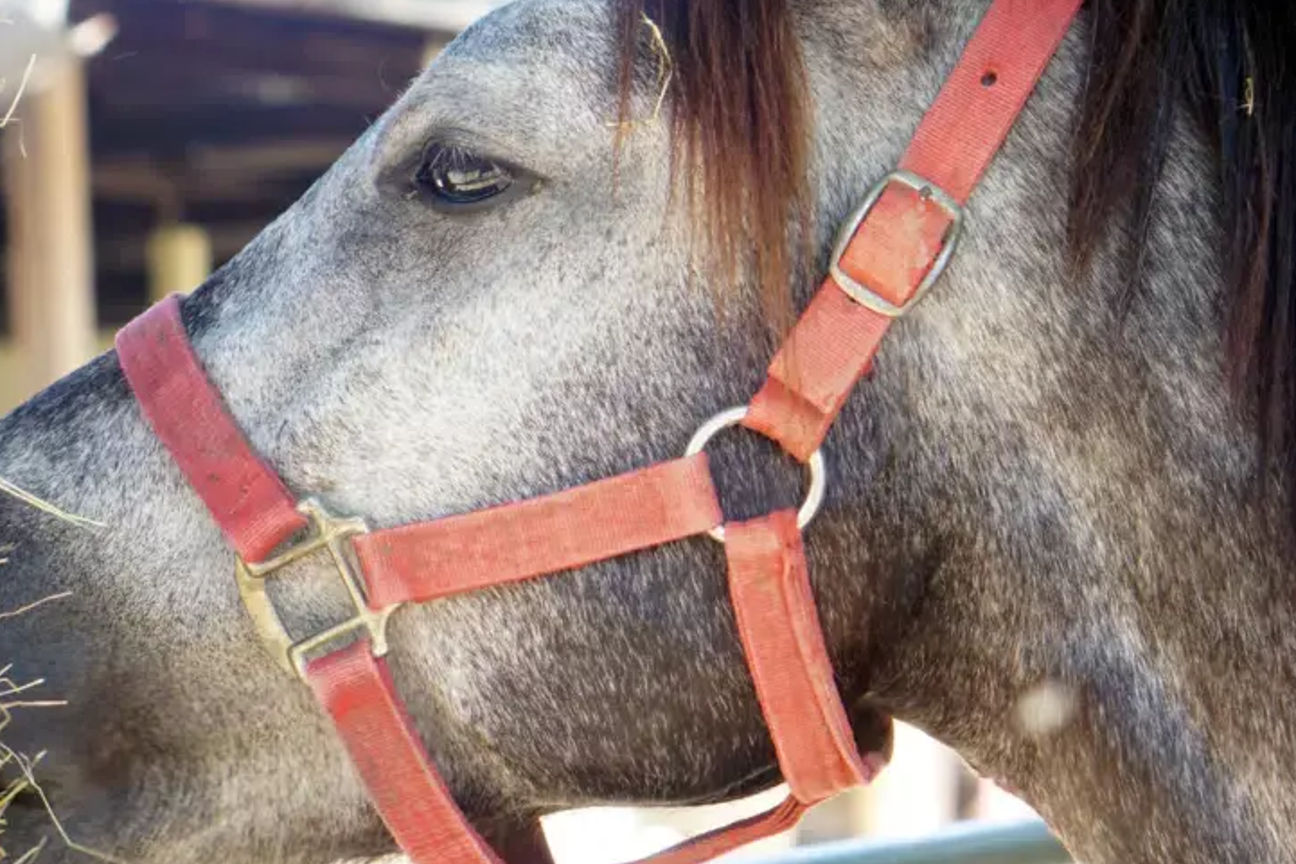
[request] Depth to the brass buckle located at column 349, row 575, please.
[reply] 79.2 centimeters
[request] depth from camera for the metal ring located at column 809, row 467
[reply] 77.1 centimeters
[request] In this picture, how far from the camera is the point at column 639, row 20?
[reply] 79.9 centimeters
